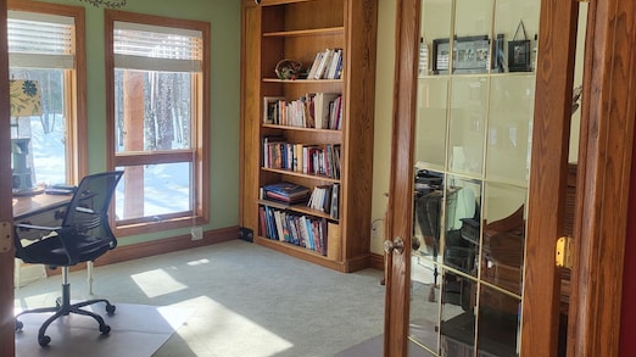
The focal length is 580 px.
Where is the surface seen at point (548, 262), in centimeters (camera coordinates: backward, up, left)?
(-166, -24, -67)

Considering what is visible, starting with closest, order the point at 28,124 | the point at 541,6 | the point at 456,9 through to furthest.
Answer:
the point at 541,6
the point at 456,9
the point at 28,124

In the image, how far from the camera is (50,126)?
180 inches

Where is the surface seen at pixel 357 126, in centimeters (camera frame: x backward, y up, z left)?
(-484, 44, -33)

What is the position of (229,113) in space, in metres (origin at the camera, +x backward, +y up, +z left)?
(-5.73, 0.64, 0.88)

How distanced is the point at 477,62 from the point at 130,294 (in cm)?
319

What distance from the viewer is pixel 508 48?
75.5 inches

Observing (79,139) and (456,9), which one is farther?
(79,139)

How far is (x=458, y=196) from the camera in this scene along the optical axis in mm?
2171

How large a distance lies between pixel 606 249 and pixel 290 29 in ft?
14.9

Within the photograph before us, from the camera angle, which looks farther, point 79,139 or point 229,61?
point 229,61

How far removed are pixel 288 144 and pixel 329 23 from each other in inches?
47.0

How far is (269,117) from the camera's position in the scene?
5597 millimetres

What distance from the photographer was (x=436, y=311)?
2285mm

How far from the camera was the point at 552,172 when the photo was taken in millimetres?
1621

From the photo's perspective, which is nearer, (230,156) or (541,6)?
(541,6)

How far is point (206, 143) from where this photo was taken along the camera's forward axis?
556cm

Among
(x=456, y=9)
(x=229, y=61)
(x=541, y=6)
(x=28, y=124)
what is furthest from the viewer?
(x=229, y=61)

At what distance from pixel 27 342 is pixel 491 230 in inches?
110

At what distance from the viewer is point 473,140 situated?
2085 mm

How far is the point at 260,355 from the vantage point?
3301mm

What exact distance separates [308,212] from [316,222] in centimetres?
11

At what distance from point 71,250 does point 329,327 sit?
1.66 metres
